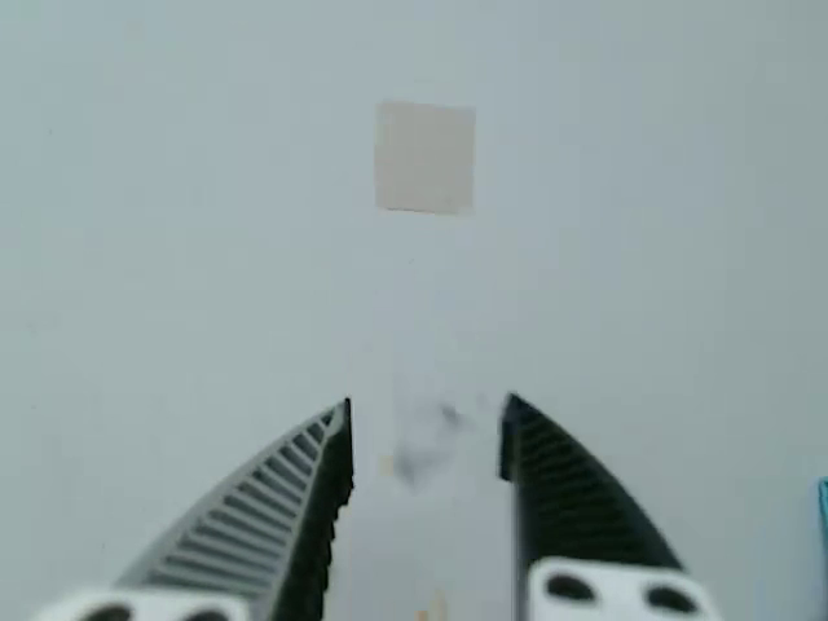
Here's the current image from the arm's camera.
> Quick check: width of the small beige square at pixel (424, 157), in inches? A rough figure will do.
approximately 2 in
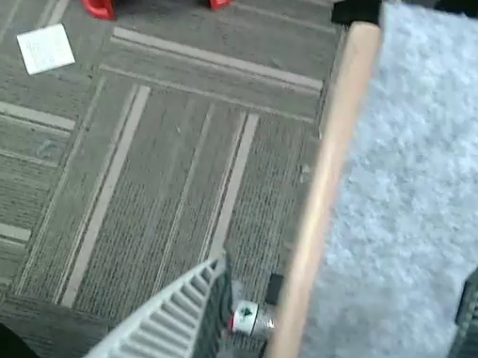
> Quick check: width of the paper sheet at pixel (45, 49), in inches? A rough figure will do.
approximately 4 in
